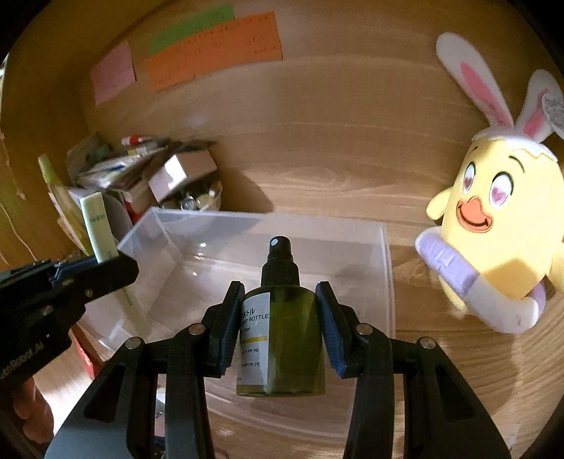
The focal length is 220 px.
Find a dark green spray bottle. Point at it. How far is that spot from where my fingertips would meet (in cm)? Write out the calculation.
Where the fingertips would meet: at (279, 294), depth ≈ 12.9 cm
Dark green spray bottle: at (281, 341), depth ≈ 7.9 cm
Ahead = object depth - fingertip depth = 7.9 - 12.9 = -5.0 cm
Right of the fingertips ≈ 0.0 cm
Down from the fingertips ≈ 0.6 cm
Total distance = sqrt(ahead^2 + right^2 + down^2) = sqrt((-5.0)^2 + 0.0^2 + 0.6^2) = 5.0 cm
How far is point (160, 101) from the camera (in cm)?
24.8
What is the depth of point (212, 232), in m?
0.23
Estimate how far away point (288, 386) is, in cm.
6.6
